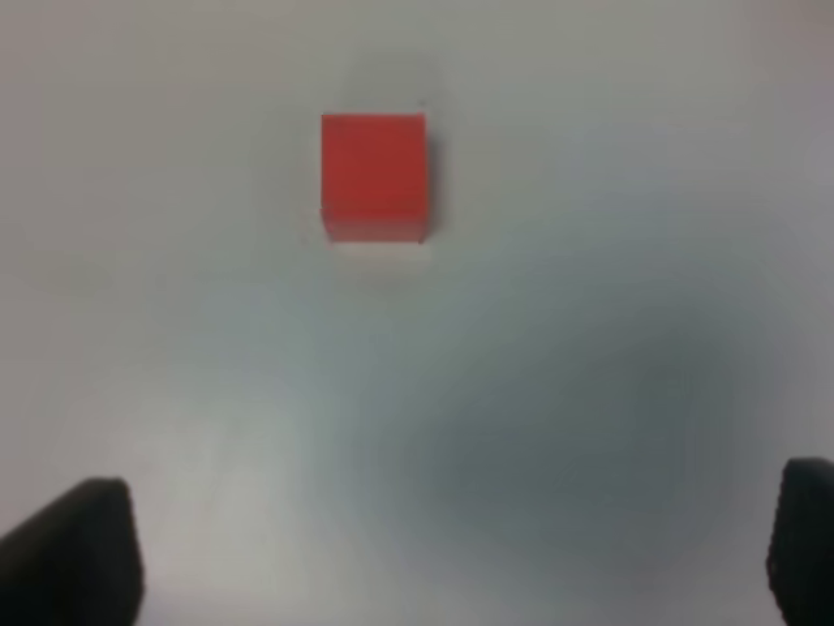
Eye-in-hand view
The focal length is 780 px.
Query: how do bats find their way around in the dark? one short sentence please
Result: many bats use echolocation, making sounds and listening for the echoes.
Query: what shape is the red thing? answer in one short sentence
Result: it's shaped like a cube.
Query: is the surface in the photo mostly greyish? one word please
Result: yes
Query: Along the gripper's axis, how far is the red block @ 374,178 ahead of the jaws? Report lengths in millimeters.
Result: About 169 mm.
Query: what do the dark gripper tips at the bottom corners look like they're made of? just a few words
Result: black rubber or plastic, maybe
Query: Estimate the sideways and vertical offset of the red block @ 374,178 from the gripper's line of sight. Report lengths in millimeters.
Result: Left: 18 mm, up: 15 mm.
